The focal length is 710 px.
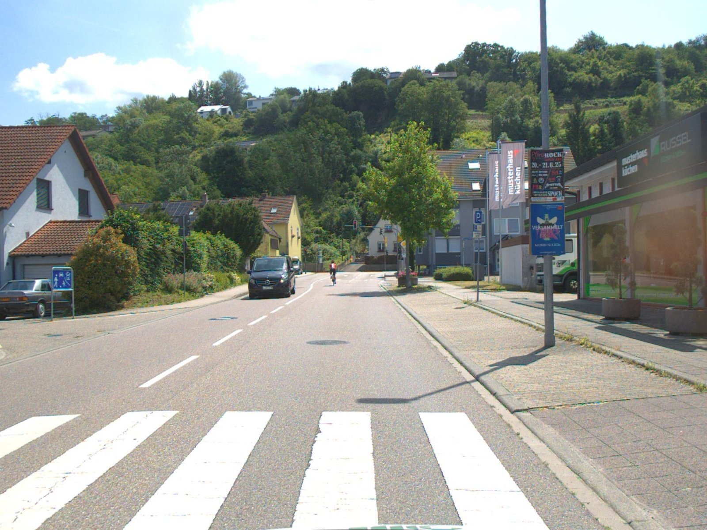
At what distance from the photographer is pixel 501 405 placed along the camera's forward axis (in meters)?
7.82

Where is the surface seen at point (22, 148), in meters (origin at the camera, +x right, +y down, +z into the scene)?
(-15.33, -5.14, 33.36)

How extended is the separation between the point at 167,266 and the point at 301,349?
73.1 feet

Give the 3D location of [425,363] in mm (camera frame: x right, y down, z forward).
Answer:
(1119, 1457, 11083)

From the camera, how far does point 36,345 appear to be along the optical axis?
14.9m

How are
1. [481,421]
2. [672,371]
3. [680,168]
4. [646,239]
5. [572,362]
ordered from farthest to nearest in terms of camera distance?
[646,239], [680,168], [572,362], [672,371], [481,421]

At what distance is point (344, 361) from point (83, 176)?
30156mm

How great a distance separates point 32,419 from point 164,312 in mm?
17023

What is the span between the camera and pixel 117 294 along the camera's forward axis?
26.7m

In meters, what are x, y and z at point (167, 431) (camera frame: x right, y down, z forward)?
(-1.70, 1.45, 6.56)

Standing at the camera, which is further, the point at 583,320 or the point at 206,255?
the point at 206,255

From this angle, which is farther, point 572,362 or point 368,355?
point 368,355

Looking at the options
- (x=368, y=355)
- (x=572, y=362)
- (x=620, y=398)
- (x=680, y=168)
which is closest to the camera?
(x=620, y=398)

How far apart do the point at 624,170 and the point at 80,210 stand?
29.0m

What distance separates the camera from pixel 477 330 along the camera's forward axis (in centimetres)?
1542

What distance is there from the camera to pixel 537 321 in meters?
15.8

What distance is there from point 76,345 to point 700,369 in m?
11.5

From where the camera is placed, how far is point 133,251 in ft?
88.9

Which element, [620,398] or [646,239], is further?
[646,239]

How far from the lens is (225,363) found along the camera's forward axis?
1091cm

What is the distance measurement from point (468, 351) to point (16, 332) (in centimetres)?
1246

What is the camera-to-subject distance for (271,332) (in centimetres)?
1563

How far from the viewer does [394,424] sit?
6701 millimetres
